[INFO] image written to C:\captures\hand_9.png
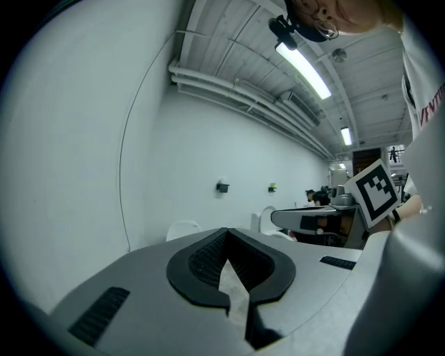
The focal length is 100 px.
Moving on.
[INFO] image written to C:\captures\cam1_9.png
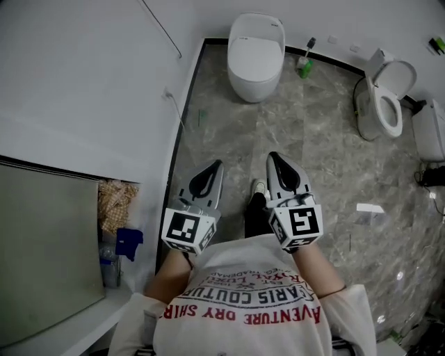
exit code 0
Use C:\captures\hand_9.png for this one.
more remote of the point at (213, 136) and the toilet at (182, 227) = point at (213, 136)
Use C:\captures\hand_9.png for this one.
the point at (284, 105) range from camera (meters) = 1.6
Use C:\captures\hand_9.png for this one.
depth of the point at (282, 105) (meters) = 1.6
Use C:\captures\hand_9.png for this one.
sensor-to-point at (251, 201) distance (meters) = 1.9
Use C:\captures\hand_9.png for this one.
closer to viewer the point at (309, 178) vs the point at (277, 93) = point at (277, 93)
